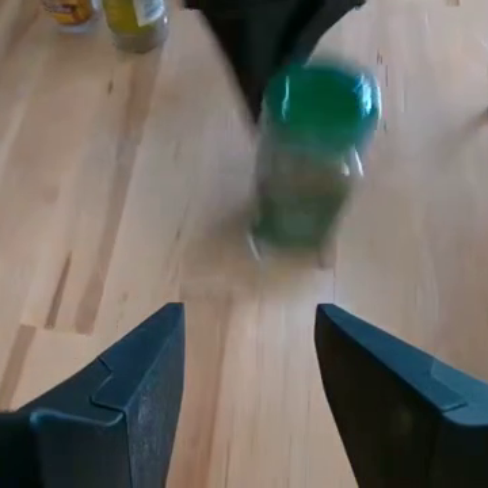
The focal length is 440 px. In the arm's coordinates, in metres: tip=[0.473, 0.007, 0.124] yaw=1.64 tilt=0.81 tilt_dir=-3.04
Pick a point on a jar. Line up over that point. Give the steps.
Jar: at (313, 149)
Spot straight below the gripper: (239, 393)
Offset right in the image ~ 0.030 m
Offset up in the image ~ 0.083 m
Image right, in the arm's axes = (cos(yaw), sin(yaw)) = (cos(1.64), sin(1.64)) = (-0.069, 0.998)
Image up, in the arm's axes = (-sin(yaw), cos(yaw)) = (-0.998, -0.069)
Move = offset right * image right + offset up * image up = 0.030 * (-0.069, 0.998) + 0.083 * (-0.998, -0.069) = (-0.085, 0.024) m
New position = tip + move = (0.473, 0.007) + (-0.085, 0.024) = (0.388, 0.031) m
Distance to move = sqrt((-0.085)**2 + 0.024**2) = 0.088 m
Lined up before moving (within 0.02 m)? 0.088 >= 0.02, so no
